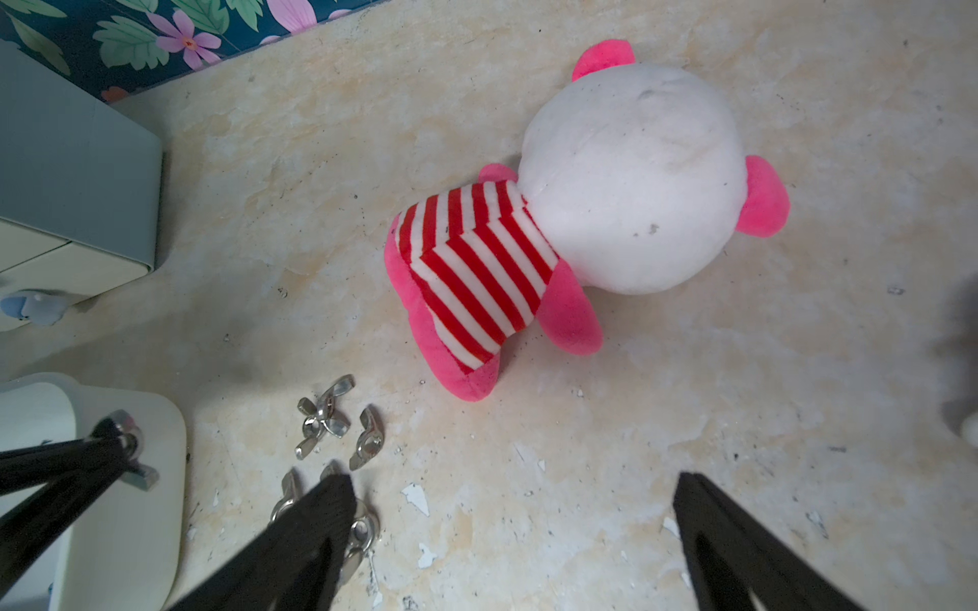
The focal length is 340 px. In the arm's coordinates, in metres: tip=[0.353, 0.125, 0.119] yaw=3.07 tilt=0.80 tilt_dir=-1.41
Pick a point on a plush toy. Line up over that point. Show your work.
Plush toy: at (636, 189)
Spot straight below the gripper: (543, 457)
Offset right in the picture ≈ 0.051 m
Offset up in the picture ≈ 0.105 m
Picture right, in the arm's axes = (cos(yaw), sin(yaw)) = (cos(3.07), sin(3.07)) = (-0.997, 0.072)
Picture up, in the arm's axes = (-sin(yaw), cos(yaw)) = (-0.072, -0.997)
Move = offset right · picture right + offset up · picture up = 0.051 · (-0.997, 0.072) + 0.105 · (-0.072, -0.997) = (-0.058, -0.101) m
Goal = tip + move = (0.353, 0.125) + (-0.058, -0.101) = (0.295, 0.024) m
Length of the move = √((-0.058)² + (-0.101)²) = 0.116 m
Already lined up (within 0.02 m)? 0.116 ≥ 0.02, so no
